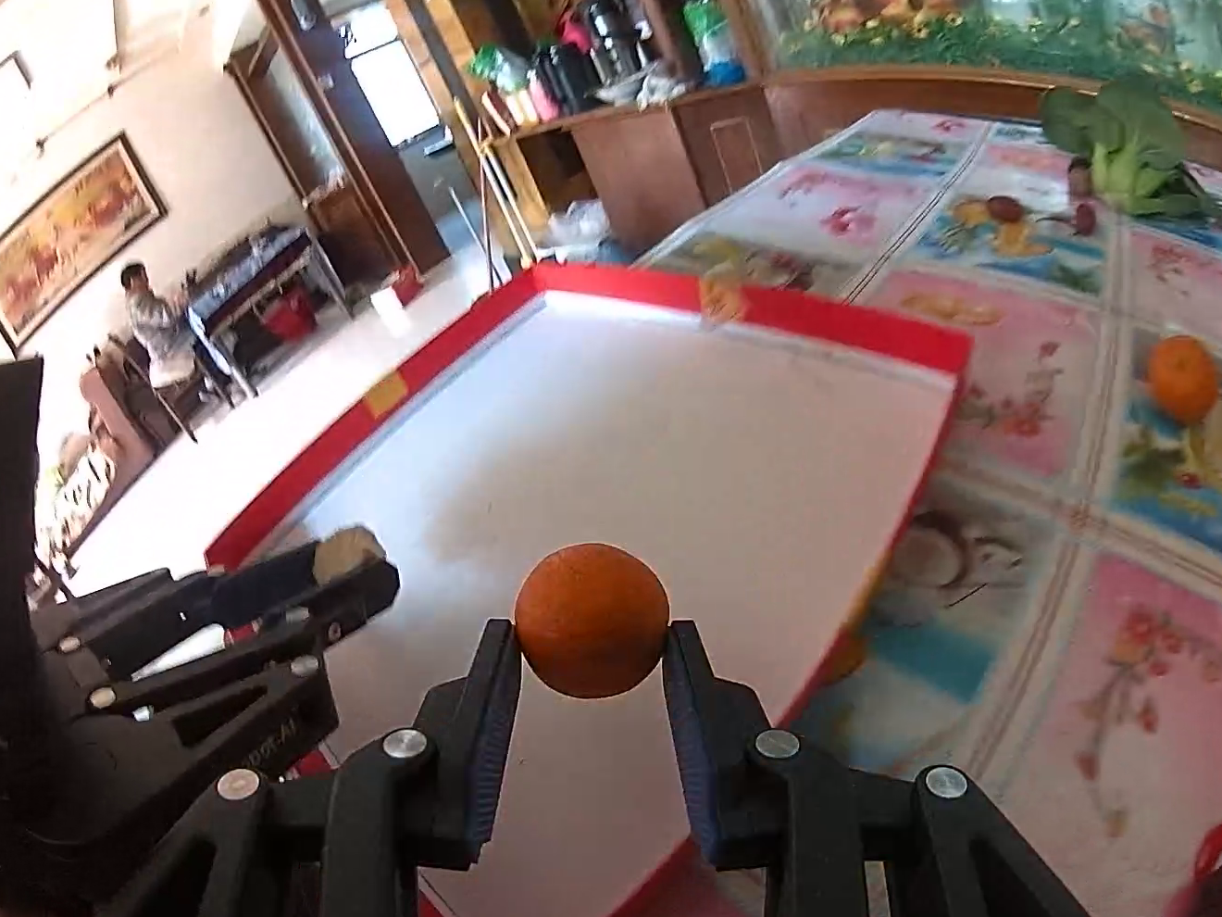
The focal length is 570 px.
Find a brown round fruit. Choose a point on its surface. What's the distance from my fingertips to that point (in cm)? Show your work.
Where the fingertips would meet: pixel (594, 645), depth ~ 12.9 cm
Brown round fruit: pixel (589, 607), depth ~ 10.9 cm
Forward = object depth - fingertip depth = 10.9 - 12.9 = -2.0 cm
Right of the fingertips ~ -0.1 cm
Down from the fingertips ~ -1.3 cm
Distance = sqrt(forward**2 + right**2 + down**2) = sqrt((-2.0)**2 + (-0.1)**2 + (-1.3)**2) = 2.4 cm
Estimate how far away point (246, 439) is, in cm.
267.3
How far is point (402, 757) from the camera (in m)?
0.073
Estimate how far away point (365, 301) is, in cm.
362.8
